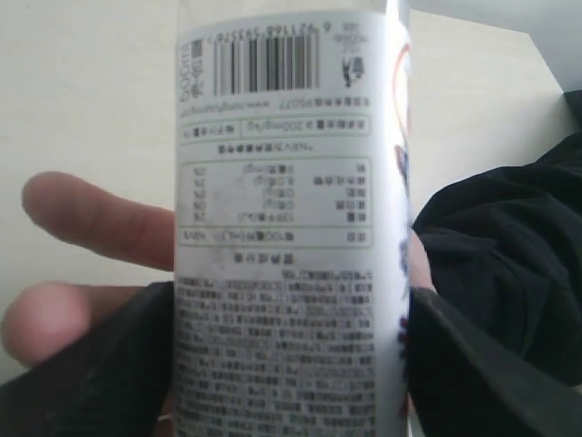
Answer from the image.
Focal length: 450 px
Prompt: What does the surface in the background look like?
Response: plain, pale, light-coloured surface

Prompt: Next: pixel (134, 148) or pixel (502, 176), which is closer to the camera?
Response: Pixel (134, 148).

Prompt: Farther one, pixel (503, 241) or the bottle at pixel (286, 227)?
Response: Pixel (503, 241).

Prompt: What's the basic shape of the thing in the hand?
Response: roughly cylindrical

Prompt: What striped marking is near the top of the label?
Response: a barcode

Prompt: is pixel (54, 113) further away than 120 mm from cam
Return a boolean.
Response: True

